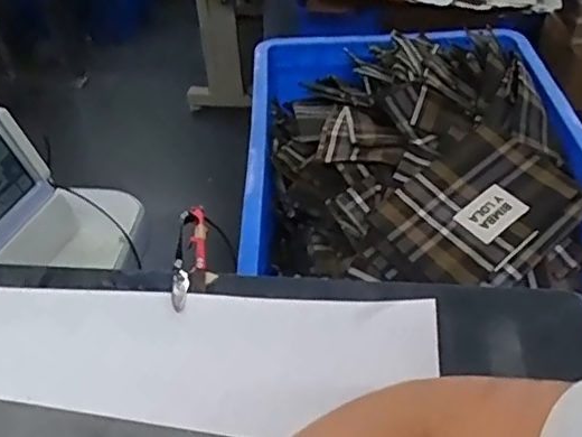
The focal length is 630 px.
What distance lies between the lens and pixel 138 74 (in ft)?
6.66

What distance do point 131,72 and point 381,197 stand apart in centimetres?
161.9

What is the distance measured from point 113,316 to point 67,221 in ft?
0.89

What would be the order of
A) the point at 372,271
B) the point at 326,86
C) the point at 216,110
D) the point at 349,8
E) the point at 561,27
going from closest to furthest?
the point at 372,271, the point at 326,86, the point at 349,8, the point at 561,27, the point at 216,110

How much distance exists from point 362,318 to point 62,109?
1973mm

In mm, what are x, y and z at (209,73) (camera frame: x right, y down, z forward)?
(-246, -442, 1921)

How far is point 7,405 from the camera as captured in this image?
355 millimetres

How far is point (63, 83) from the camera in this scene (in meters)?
2.12

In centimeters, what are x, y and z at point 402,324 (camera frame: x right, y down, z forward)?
(7.0, 6.6, 38.9)

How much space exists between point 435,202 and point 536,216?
0.302 ft

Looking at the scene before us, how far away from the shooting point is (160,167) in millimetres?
2188

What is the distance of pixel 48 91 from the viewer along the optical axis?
2090 mm

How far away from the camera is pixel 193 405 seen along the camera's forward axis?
13.70 inches

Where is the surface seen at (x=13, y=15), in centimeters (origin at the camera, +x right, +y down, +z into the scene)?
(-82.4, -60.5, 190.3)

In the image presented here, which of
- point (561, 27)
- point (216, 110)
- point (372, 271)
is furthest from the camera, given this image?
point (216, 110)

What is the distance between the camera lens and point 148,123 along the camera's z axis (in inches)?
83.44

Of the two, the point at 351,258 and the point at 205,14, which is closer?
the point at 351,258

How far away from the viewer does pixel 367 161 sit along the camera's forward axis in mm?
621

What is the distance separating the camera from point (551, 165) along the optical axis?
0.61 m

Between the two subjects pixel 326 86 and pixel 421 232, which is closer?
pixel 421 232

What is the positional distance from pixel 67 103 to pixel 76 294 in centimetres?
188.0

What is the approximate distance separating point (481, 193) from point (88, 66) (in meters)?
1.90

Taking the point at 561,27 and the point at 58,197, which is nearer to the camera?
the point at 58,197
